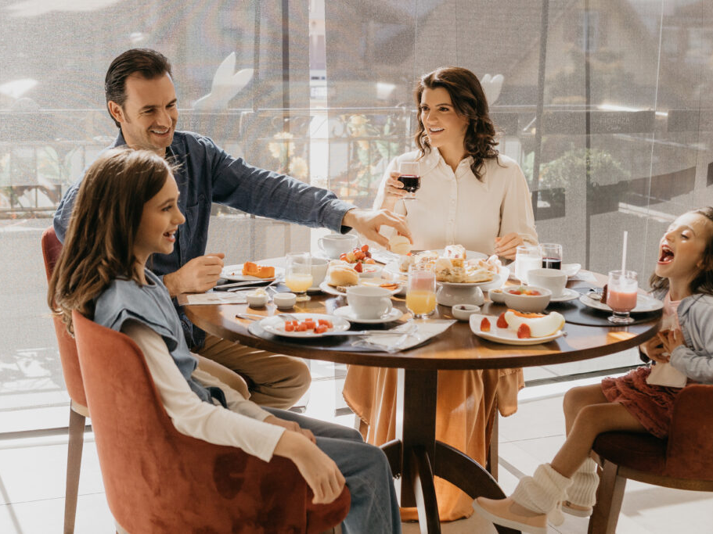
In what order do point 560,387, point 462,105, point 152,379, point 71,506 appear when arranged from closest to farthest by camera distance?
point 152,379
point 71,506
point 462,105
point 560,387

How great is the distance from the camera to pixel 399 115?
3.24 meters

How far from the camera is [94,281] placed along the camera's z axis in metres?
1.46

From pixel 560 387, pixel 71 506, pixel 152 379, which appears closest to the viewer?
pixel 152 379

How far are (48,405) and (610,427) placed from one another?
2.17 meters

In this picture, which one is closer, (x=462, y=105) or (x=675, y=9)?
(x=462, y=105)

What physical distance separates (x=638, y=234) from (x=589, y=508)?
6.84 ft

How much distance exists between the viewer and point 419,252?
2.48 meters

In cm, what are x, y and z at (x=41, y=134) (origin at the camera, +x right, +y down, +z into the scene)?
(-112, -47, 292)

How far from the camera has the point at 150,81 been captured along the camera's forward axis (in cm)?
231

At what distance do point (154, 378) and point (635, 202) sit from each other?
3009 mm

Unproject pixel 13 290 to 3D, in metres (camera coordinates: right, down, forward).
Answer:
(-1.25, 0.09, 3.01)

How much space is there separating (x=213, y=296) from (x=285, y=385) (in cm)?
51

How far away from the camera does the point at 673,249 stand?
2009mm

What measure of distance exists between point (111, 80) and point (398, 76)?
123cm

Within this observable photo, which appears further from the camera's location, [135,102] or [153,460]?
[135,102]

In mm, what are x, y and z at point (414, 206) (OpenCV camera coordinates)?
(199, -210, 2809)

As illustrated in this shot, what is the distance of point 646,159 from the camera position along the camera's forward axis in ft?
12.6

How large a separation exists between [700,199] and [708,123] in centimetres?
37

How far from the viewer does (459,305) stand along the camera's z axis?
75.7 inches

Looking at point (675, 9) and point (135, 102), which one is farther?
point (675, 9)

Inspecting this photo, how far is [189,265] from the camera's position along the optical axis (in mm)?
2009

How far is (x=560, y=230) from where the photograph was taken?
3.74 meters
